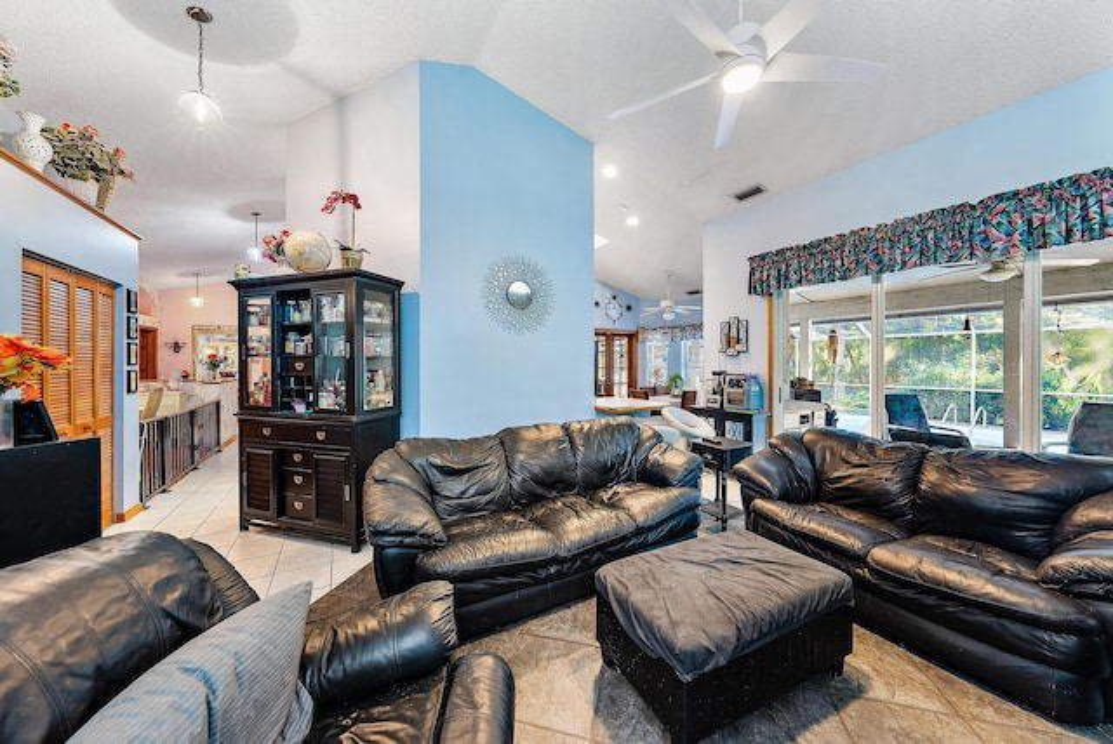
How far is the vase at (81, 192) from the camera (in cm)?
305.9
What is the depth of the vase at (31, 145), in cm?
254.1
